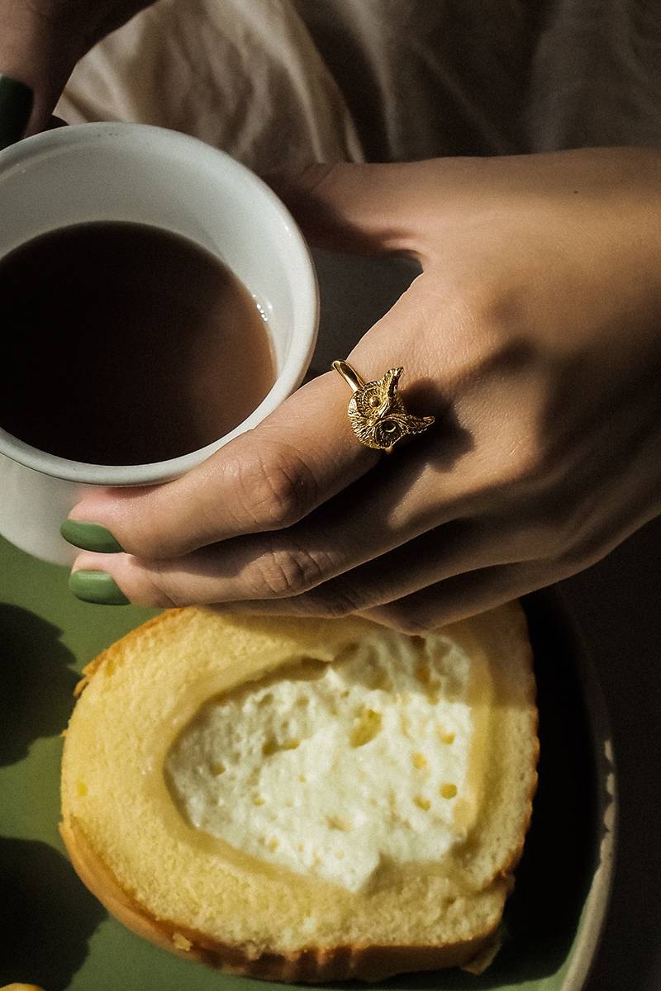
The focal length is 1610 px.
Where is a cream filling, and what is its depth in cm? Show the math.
Location: (337, 760)
Endpoints: (177, 798), (471, 727)
Size in the image = √((471 − 177)² + (798 − 727)²) = 302 px
Physical size ≈ 6.4 cm
Depth = focal length × physical size / size in the image = 1610 × 6.4 / 302 = 34.1 cm
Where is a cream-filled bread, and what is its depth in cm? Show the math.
Location: (303, 787)
Endpoints: (65, 791), (533, 787)
Size in the image = √((533 − 65)² + (791 − 787)²) = 468 px
Physical size ≈ 9.7 cm
Depth = focal length × physical size / size in the image = 1610 × 9.7 / 468 = 33.4 cm
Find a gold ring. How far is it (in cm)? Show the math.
Location: (378, 410)
Endpoints: (338, 362), (402, 436)
Size in the image = √((402 − 338)² + (436 − 362)²) = 98 px
Physical size ≈ 1.6 cm
Depth = focal length × physical size / size in the image = 1610 × 1.6 / 98 = 26.3 cm
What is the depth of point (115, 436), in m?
0.306
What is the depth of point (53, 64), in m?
0.307
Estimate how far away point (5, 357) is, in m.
0.308
